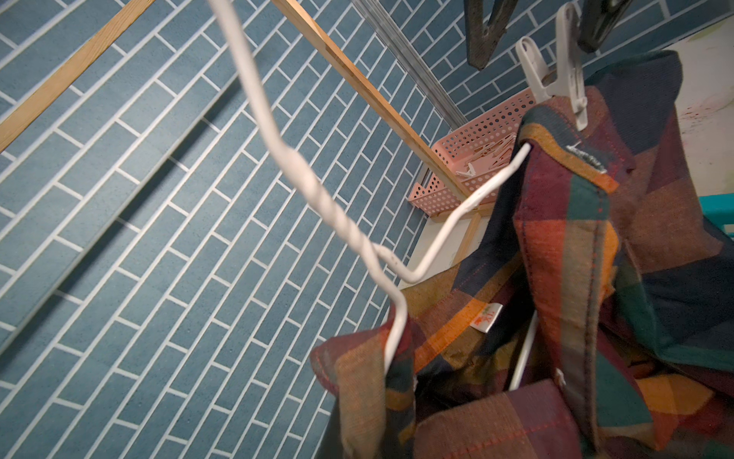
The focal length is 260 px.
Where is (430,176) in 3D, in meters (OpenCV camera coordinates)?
(0.200, -0.181, 0.718)

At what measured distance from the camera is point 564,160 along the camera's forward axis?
0.372 feet

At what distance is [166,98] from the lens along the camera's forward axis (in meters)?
0.448

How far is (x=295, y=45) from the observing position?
1.846 feet

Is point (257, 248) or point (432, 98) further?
point (432, 98)

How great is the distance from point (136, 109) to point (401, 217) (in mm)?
558

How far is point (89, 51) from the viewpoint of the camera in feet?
0.927

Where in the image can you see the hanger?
[318,191]

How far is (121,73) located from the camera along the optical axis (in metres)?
0.421

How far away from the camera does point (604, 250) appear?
0.102 meters

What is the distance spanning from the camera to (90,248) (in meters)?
0.396

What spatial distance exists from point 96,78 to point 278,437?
2.171 feet

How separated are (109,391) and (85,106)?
0.417 m

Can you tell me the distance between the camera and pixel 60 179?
38.4cm

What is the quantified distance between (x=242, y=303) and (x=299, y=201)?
0.721ft

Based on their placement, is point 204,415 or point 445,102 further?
point 445,102

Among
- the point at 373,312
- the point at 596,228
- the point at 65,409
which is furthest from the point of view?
the point at 373,312

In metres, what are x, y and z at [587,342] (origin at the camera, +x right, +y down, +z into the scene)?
(0.091, 0.036, 0.102)
